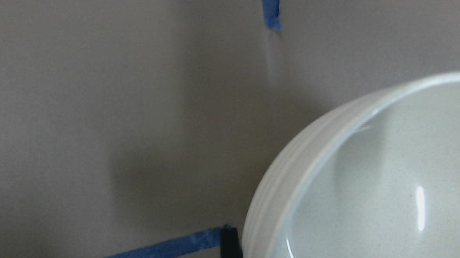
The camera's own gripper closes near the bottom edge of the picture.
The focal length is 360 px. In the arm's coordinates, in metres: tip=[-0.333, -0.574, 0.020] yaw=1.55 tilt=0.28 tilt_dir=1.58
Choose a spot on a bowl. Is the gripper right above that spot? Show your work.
Bowl: pixel (367, 191)
Going straight down, the gripper lands at: (225, 229)
Offset right in the image ~ 0.069 m
Offset up in the image ~ 0.019 m
Image right, in the arm's axes = (cos(yaw), sin(yaw)) = (cos(1.55), sin(1.55)) = (0.021, 1.000)
Image up, in the arm's axes = (-sin(yaw), cos(yaw)) = (-1.000, 0.021)
Move = offset right * image right + offset up * image up = 0.069 * (0.021, 1.000) + 0.019 * (-1.000, 0.021) = (-0.018, 0.069) m
New position = tip + move = (-0.333, -0.574) + (-0.018, 0.069) = (-0.351, -0.505) m
Length of the move = sqrt((-0.018)**2 + 0.069**2) = 0.071 m
Lined up (within 0.02 m)? 0.071 >= 0.02, so no
